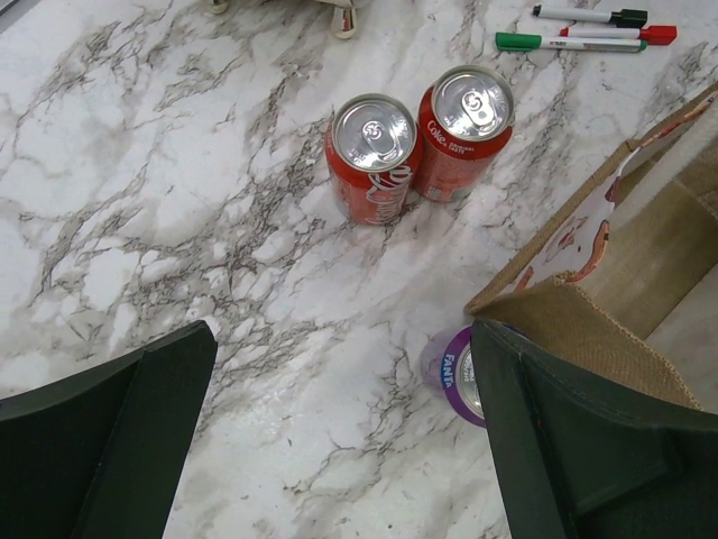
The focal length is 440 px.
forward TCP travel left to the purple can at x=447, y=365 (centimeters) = 5
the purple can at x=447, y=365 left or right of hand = right
